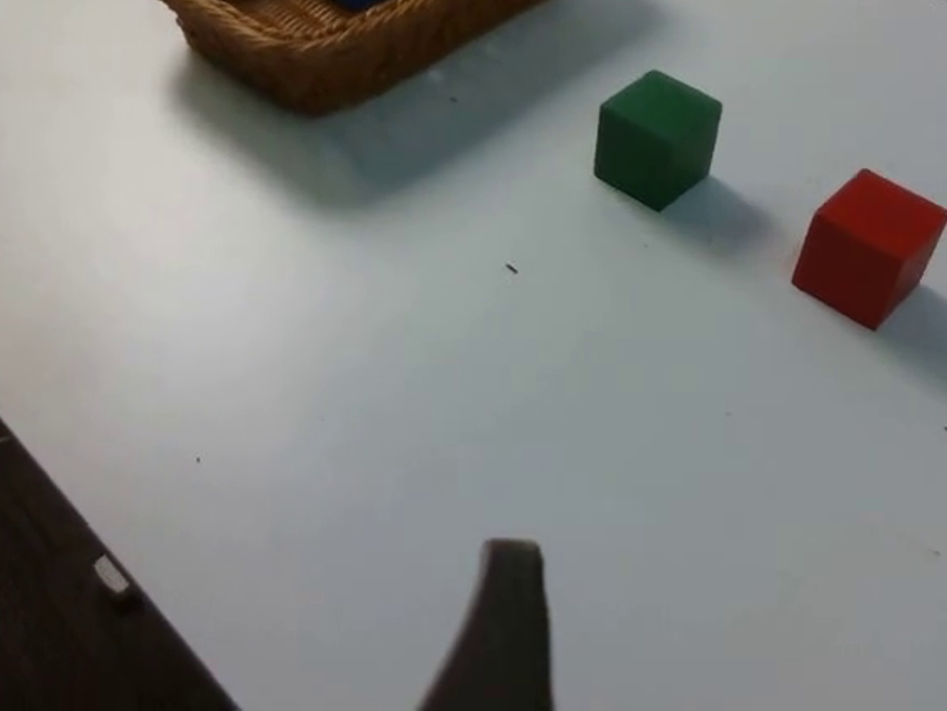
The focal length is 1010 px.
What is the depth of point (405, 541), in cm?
44.3
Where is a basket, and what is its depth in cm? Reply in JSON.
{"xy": [342, 30], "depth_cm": 58.2}
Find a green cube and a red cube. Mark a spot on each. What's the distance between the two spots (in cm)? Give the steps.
Green cube: pixel (658, 137), depth ≈ 55.4 cm
Red cube: pixel (869, 245), depth ≈ 49.5 cm
Difference across the image ≈ 11.1 cm
Depth difference = 55.4 - 49.5 = 5.9 cm
Distance = √(difference across the image² + depth difference²) = √(11.1² + 5.9²) = 12.6 cm
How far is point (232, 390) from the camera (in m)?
0.499
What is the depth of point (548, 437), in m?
0.480
